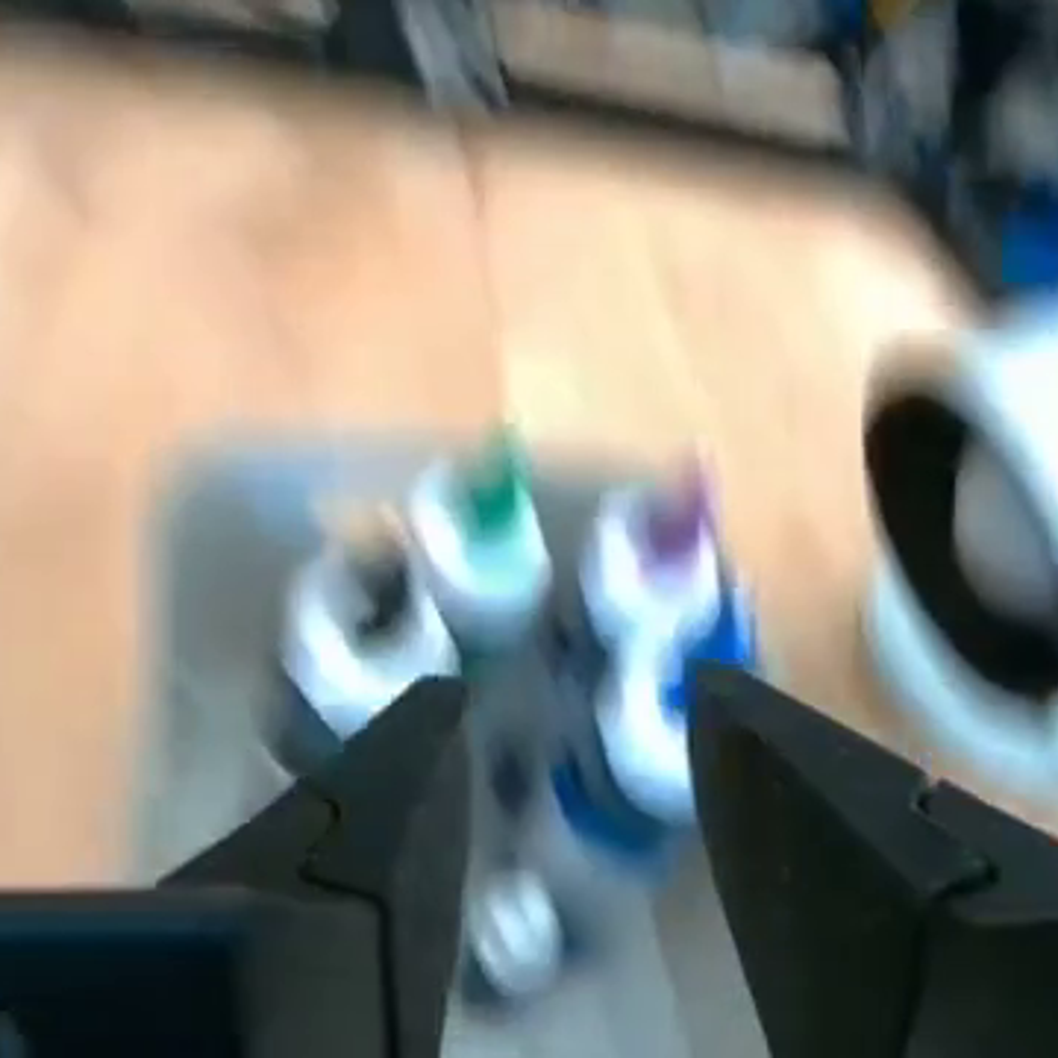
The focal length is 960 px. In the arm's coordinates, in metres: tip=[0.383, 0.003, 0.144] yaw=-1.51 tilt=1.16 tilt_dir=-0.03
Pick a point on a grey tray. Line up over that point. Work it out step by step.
Grey tray: pixel (650, 1003)
Going straight down, the gripper lands: below the image
Offset right in the image ≈ 0.061 m
Offset up in the image ≈ 0.021 m
Image right, in the arm's axes = (cos(yaw), sin(yaw)) = (cos(-1.51), sin(-1.51)) = (0.061, -0.998)
Image up, in the arm's axes = (-sin(yaw), cos(yaw)) = (0.998, 0.061)
Move = offset right × image right + offset up × image up = 0.061 × (0.061, -0.998) + 0.021 × (0.998, 0.061) = (0.025, -0.060) m
Goal = tip + move = (0.383, 0.003) + (0.025, -0.060) = (0.408, -0.057) m
Length of the move = √(0.025² + (-0.060)²) = 0.065 m
Already lined up (within 0.02 m)? 0.065 ≥ 0.02, so no
